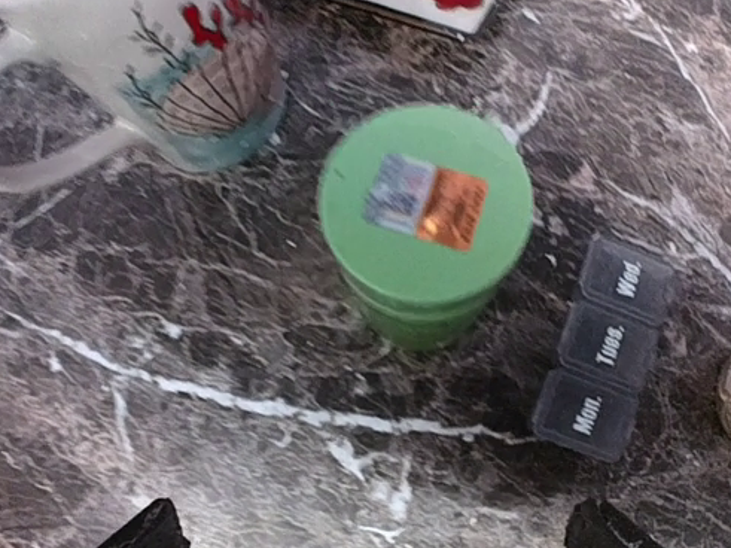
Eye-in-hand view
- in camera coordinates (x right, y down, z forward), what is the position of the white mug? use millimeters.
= (-67, -77, 122)
